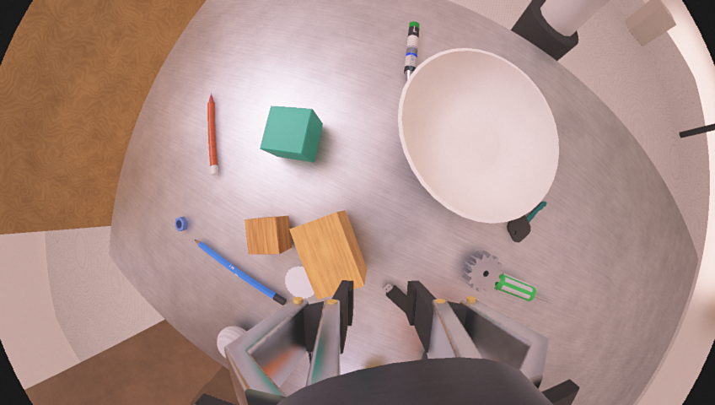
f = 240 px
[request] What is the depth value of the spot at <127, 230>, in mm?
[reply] 251 mm.
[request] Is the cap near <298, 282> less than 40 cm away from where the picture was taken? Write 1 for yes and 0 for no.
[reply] 1
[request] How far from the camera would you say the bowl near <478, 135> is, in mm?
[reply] 206 mm.
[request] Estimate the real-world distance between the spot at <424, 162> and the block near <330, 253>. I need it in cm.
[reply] 10.8 cm.
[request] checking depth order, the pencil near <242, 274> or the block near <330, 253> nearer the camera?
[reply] The block.
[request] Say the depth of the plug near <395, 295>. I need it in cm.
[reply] 20.9 cm.
